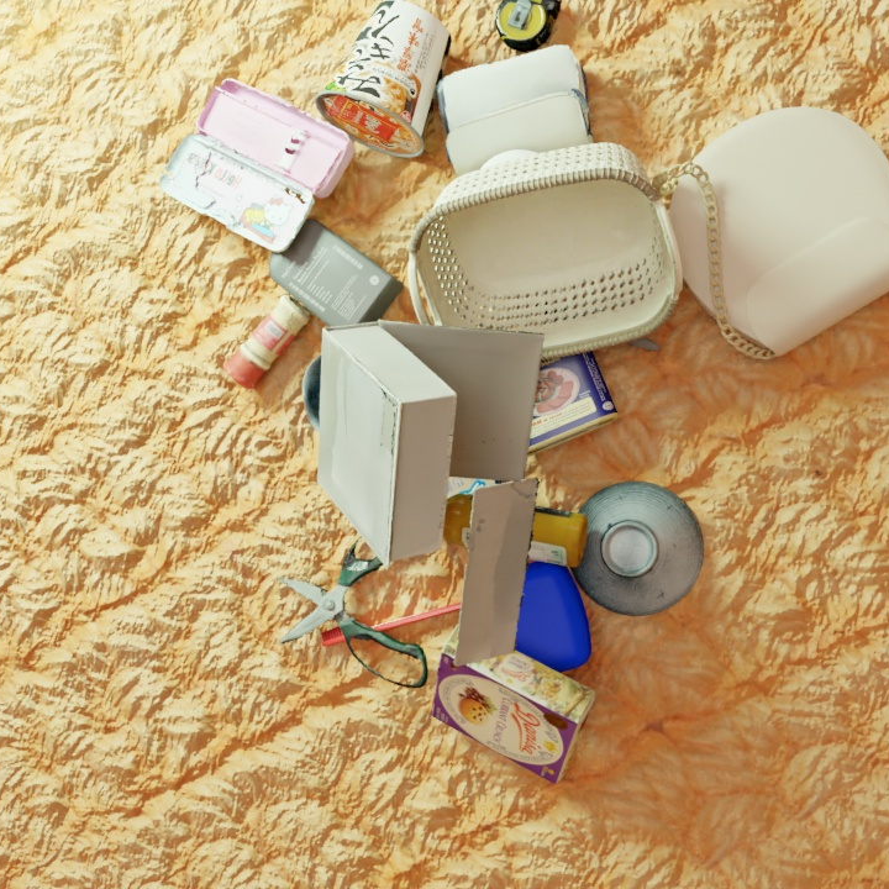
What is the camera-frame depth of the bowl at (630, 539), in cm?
111.9
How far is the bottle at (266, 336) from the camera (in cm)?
123.9
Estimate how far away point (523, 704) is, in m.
1.083
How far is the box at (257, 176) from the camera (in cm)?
123.6
